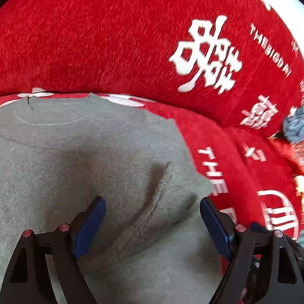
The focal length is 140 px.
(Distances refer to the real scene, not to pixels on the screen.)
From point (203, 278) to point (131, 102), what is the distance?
31.0 cm

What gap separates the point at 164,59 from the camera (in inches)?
8.64

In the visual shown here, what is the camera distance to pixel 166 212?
0.144 m

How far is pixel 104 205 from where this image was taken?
108 millimetres

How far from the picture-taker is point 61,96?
0.745ft

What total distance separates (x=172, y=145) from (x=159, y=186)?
2.93 inches

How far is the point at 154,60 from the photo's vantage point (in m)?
0.219

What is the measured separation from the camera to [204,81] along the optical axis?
0.877ft

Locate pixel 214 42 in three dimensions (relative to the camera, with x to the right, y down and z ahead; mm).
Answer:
(127, -227, 214)

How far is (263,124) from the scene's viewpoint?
1.433 feet

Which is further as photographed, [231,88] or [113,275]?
[231,88]

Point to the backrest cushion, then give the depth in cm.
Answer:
(81, 47), 16.6 cm

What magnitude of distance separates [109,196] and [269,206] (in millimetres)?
389

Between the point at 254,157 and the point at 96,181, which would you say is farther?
the point at 254,157

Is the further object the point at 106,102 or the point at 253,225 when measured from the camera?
the point at 106,102

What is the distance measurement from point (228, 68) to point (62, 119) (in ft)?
1.158

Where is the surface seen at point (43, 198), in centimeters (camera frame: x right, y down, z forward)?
(-10.7, 4.4, 10.7)

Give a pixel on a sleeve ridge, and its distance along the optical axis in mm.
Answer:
(148,210), 140 mm

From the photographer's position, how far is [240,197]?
212 millimetres
